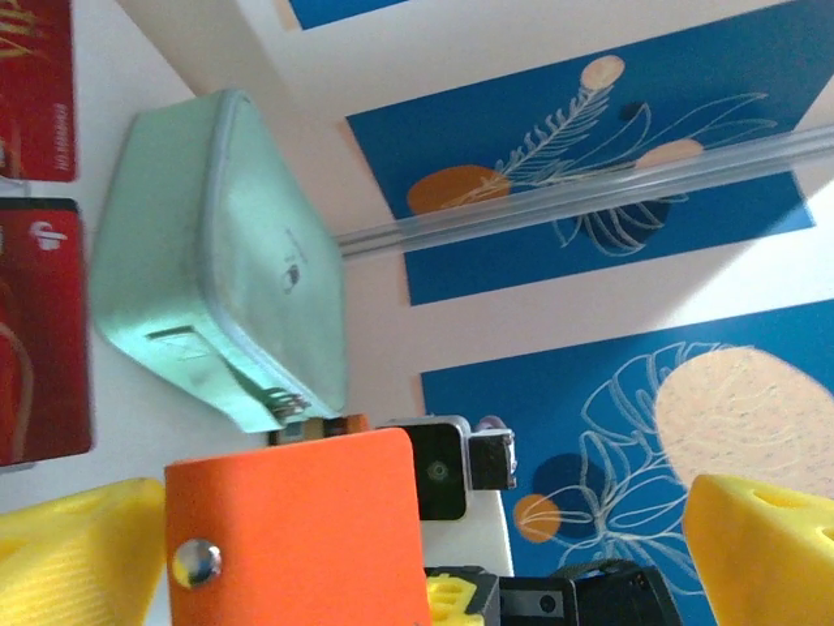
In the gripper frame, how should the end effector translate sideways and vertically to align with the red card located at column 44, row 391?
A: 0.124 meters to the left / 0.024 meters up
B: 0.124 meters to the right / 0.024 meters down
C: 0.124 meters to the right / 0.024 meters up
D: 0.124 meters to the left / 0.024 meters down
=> D
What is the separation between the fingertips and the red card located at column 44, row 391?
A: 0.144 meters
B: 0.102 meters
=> A
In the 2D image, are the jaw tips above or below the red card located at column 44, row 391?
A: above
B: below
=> B
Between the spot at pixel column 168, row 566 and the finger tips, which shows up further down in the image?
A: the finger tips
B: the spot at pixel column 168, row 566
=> B
